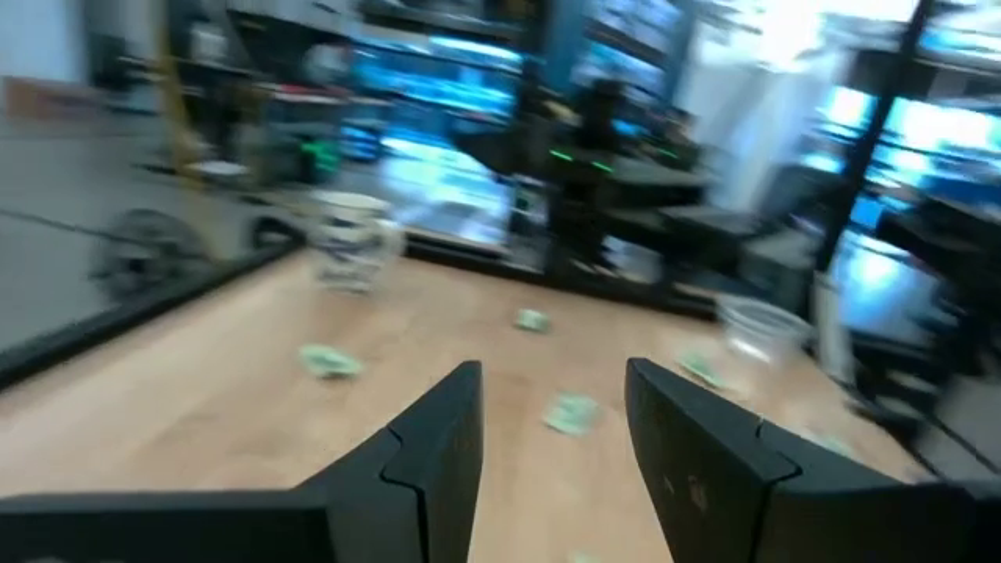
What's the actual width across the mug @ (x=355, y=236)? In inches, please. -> To fit around the mug @ (x=355, y=236), the fingers should spread 4.2 inches.
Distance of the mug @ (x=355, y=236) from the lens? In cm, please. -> The camera is separated from the mug @ (x=355, y=236) by 57.4 centimetres.
